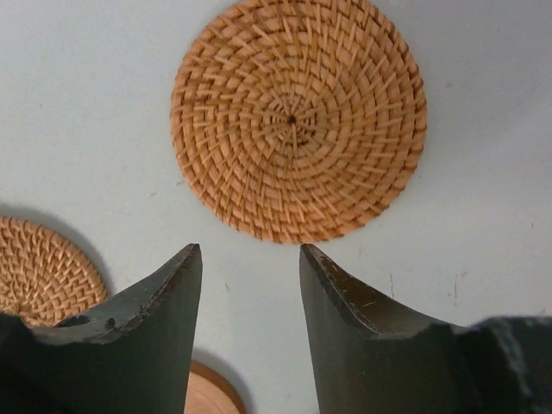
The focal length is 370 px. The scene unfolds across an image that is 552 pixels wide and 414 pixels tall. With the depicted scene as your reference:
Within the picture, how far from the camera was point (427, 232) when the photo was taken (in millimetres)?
172

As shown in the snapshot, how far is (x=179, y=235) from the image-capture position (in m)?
0.180

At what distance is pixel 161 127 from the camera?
0.166m

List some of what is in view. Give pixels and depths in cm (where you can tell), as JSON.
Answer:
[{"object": "smooth tan wooden coaster", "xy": [215, 398]}, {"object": "round woven rattan coaster", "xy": [298, 119], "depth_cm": 15.9}]

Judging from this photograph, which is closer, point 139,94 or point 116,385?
point 116,385

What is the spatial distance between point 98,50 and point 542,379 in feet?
0.594

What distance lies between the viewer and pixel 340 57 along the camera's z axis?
0.151m

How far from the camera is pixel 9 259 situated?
0.183 meters

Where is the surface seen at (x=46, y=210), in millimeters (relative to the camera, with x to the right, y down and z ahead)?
(-117, 2, 180)

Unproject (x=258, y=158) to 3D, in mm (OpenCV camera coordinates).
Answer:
(-8, -21, 164)

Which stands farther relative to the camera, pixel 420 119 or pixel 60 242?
pixel 60 242

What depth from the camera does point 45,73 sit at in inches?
6.36

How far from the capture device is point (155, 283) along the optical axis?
0.097 meters

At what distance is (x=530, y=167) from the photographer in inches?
6.39

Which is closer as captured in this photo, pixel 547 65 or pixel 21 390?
pixel 21 390

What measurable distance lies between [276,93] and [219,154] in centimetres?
3.6

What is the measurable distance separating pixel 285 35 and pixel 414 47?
5.2cm

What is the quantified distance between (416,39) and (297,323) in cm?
13.9
